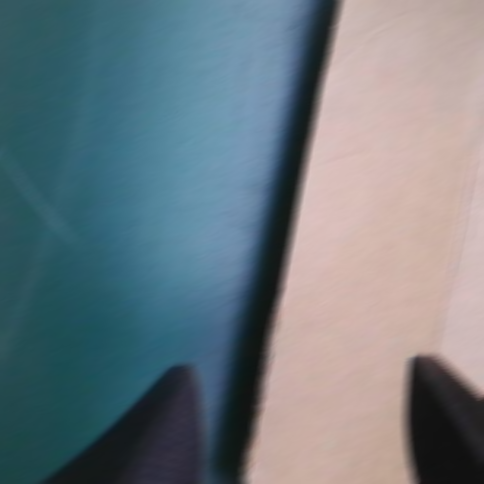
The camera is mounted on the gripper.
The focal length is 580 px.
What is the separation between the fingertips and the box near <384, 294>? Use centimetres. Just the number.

17.9

